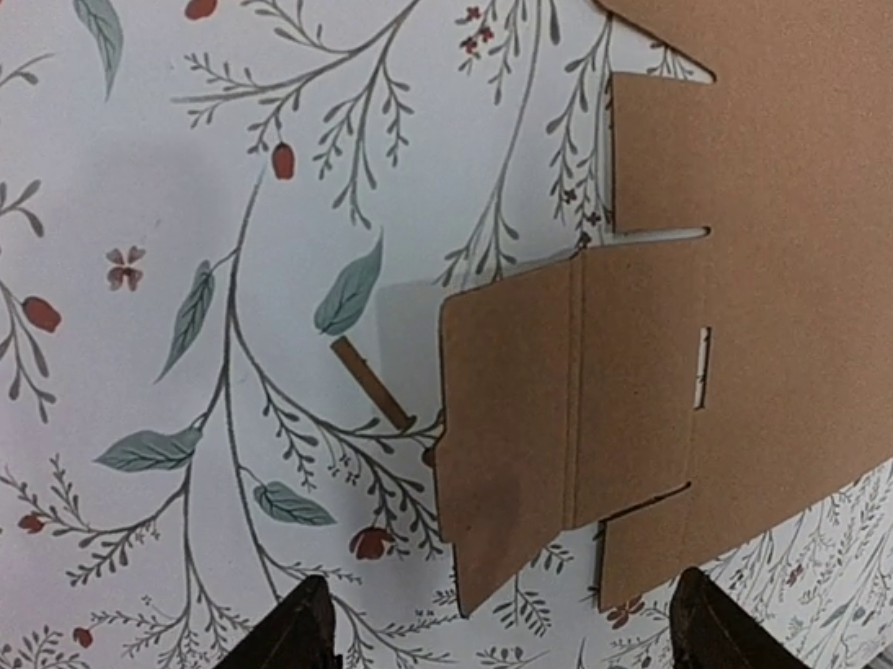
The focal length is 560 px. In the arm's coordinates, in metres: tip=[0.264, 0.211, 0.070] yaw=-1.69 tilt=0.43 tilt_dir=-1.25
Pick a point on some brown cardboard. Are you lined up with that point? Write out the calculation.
Brown cardboard: pixel (831, 287)
Spot straight below the gripper: (413, 458)
Gap right in the picture ≈ 0.176 m
Gap up in the picture ≈ 0.032 m
Picture right, in the arm's axes = (cos(yaw), sin(yaw)) = (cos(-1.69), sin(-1.69)) = (-0.119, -0.993)
Picture up, in the arm's axes = (-sin(yaw), cos(yaw)) = (0.993, -0.119)
Move = gap right × picture right + gap up × picture up = 0.176 × (-0.119, -0.993) + 0.032 × (0.993, -0.119) = (0.011, -0.179) m
Target = tip + move = (0.264, 0.211) + (0.011, -0.179) = (0.275, 0.032) m
Distance to move = √(0.011² + (-0.179)²) = 0.179 m
Lined up (within 0.02 m)? 0.179 ≥ 0.02, so no
